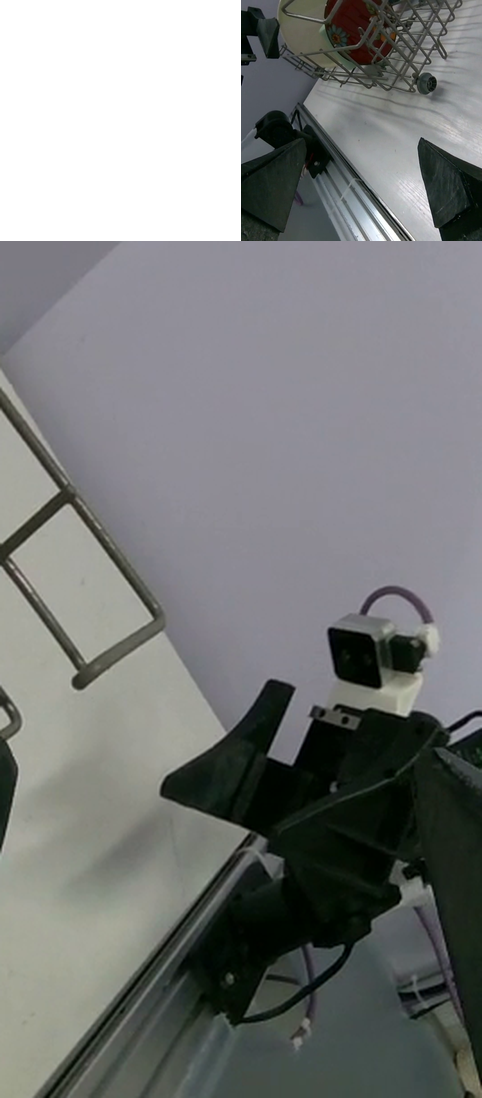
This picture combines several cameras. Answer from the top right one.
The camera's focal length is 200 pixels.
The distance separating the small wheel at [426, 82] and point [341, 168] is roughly two hundred forty-seven millimetres.
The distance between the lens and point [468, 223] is seventy-three millimetres.
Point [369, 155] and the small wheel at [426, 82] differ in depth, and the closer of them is the small wheel at [426, 82].
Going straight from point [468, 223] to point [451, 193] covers sixteen millimetres.
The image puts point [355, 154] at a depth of four hundred sixteen millimetres.
